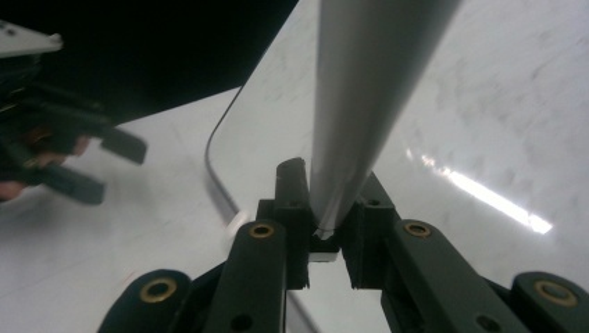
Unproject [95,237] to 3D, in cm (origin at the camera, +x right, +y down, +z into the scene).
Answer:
(-17.8, 6.4, 26.8)

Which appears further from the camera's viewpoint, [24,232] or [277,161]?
[24,232]

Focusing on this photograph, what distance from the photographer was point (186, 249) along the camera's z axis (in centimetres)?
24.6

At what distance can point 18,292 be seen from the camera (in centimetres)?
23.2

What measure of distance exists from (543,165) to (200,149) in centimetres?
32.9

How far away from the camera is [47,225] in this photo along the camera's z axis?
0.289 meters

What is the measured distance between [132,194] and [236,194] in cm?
14.3

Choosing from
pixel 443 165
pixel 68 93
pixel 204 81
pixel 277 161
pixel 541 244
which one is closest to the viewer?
pixel 541 244

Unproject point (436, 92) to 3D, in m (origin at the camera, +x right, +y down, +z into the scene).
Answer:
(0.074, -0.038, 0.155)

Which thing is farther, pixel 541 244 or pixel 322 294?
pixel 322 294

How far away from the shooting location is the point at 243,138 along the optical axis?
0.854 ft

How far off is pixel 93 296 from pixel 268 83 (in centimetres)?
21.4

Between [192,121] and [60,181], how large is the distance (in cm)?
23.3

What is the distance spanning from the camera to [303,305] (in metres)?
0.163

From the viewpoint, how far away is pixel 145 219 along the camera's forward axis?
0.279 meters

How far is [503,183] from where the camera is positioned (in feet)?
0.399

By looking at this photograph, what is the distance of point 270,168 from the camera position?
0.730 ft
